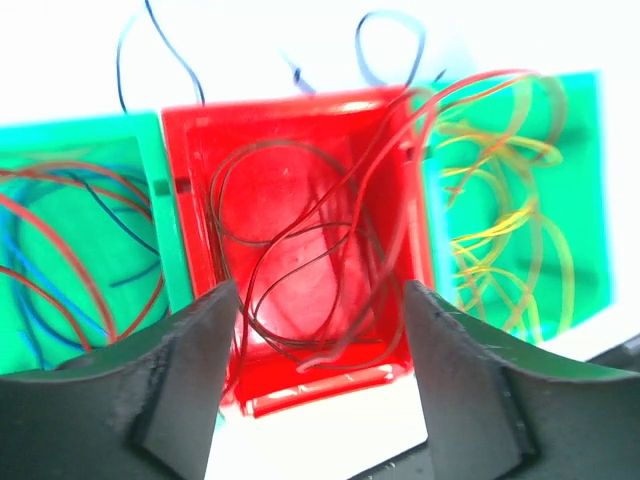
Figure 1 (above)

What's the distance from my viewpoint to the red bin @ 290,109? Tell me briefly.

Approximately 18.7 centimetres.

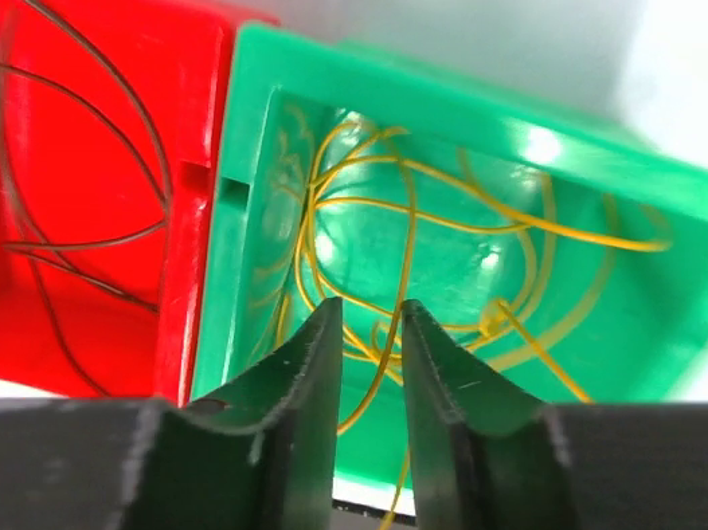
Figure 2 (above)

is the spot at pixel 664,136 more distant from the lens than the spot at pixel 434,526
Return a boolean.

true

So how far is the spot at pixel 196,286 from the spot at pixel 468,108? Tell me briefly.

Around 8.0 centimetres, point to point.

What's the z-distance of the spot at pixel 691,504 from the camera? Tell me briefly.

Roughly 3.0 centimetres.

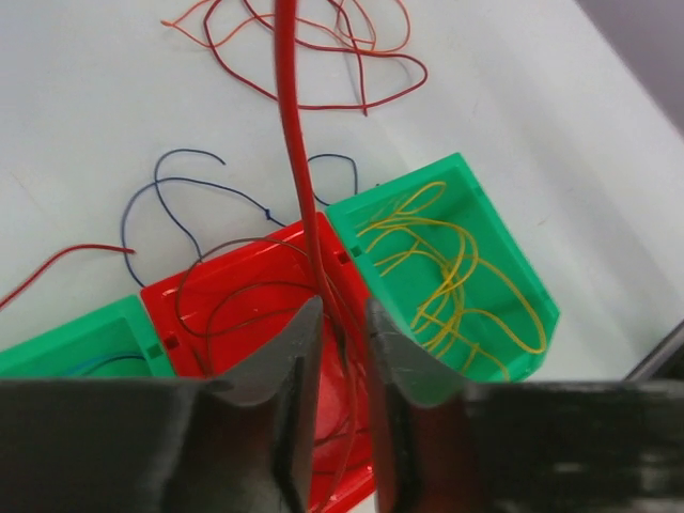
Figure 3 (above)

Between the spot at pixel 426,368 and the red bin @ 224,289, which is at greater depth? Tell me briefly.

The red bin @ 224,289, by depth.

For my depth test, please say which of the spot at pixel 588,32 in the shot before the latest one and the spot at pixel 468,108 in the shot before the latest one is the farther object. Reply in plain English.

Probably the spot at pixel 588,32 in the shot before the latest one.

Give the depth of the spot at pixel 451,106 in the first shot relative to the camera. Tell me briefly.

Roughly 21.7 centimetres from the viewpoint.

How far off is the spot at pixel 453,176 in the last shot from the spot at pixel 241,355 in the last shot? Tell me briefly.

Estimated: 20.8 centimetres.

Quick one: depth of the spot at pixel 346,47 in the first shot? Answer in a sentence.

The spot at pixel 346,47 in the first shot sits about 27.0 centimetres away.

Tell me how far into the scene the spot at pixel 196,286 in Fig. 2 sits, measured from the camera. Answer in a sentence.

It's roughly 13.6 centimetres from the lens.

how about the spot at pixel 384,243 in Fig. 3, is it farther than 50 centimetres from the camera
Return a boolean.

false

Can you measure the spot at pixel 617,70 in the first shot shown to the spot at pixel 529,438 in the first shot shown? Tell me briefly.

38.0 centimetres

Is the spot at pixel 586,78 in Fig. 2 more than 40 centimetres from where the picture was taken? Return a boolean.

false

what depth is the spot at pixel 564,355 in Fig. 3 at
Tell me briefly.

About 37.9 centimetres from the camera.

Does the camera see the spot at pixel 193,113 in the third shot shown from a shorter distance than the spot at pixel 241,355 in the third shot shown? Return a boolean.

false

